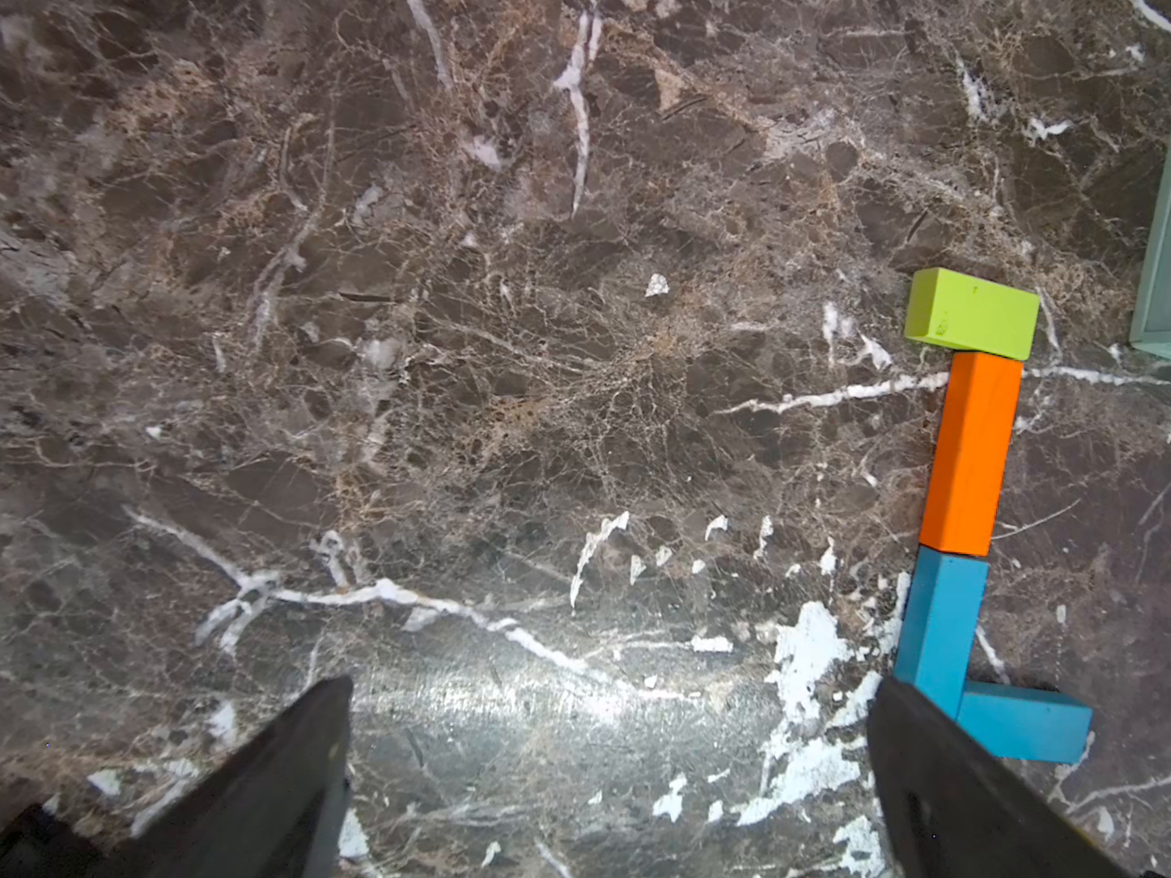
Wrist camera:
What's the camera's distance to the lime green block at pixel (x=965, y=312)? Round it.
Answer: 25 cm
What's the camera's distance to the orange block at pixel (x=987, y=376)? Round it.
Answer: 26 cm
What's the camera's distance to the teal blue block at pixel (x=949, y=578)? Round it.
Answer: 26 cm
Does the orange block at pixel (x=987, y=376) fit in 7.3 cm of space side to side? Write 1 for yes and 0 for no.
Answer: 1
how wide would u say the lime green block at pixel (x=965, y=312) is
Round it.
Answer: 3 cm
